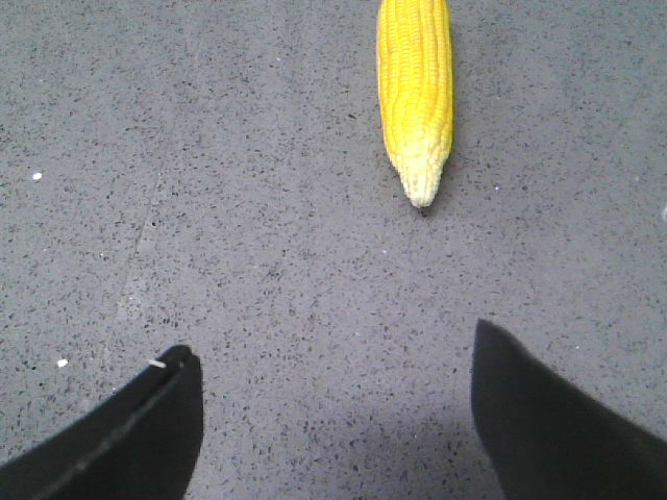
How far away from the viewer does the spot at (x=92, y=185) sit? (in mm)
333
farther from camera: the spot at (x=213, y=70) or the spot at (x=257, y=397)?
spot at (x=213, y=70)
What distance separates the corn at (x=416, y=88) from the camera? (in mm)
316
